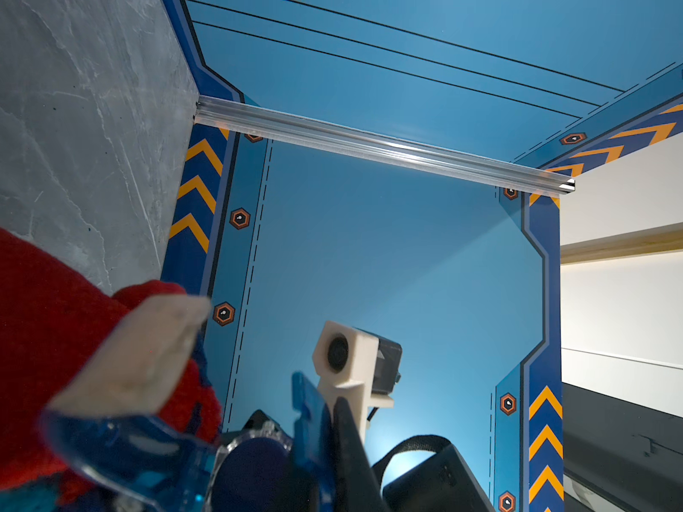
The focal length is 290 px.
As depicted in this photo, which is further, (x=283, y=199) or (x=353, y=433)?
(x=283, y=199)

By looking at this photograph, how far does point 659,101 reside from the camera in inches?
20.62

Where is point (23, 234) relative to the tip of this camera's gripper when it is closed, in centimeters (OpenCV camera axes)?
(-26.3, -6.6, 13.2)

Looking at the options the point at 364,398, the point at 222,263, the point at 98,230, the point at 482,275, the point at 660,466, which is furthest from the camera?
the point at 660,466

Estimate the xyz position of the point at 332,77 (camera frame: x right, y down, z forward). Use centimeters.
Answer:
(-1.9, -32.0, 54.3)

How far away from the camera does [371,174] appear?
713mm

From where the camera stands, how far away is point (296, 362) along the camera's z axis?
62.0 cm

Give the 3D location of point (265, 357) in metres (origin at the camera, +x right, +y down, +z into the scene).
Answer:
(-0.164, 0.202, 0.608)

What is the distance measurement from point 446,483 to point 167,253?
0.612 meters

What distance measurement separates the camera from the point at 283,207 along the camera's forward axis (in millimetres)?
658

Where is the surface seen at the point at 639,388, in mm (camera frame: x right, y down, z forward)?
(1548, 646, 1583)

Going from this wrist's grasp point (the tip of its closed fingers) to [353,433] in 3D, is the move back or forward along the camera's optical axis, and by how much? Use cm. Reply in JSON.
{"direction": "back", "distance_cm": 1.8}

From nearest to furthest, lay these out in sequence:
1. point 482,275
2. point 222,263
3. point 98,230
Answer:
point 98,230
point 222,263
point 482,275

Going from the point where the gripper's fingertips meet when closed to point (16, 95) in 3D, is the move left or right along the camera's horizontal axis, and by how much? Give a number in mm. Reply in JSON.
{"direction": "left", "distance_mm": 244}

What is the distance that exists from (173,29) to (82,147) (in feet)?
0.883

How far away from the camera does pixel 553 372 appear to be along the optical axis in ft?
2.437

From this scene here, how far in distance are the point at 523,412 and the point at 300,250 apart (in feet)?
2.115

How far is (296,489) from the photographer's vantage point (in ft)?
0.201

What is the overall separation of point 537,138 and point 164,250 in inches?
31.50

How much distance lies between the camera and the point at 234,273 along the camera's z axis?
0.617 meters

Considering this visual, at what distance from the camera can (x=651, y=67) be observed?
0.459 meters

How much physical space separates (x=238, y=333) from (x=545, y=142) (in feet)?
2.574

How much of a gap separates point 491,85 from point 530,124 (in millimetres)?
155

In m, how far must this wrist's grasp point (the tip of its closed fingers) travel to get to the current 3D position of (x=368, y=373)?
0.081

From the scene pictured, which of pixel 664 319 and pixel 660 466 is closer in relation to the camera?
pixel 664 319

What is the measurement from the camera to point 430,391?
67.2 cm

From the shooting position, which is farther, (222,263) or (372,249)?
(372,249)
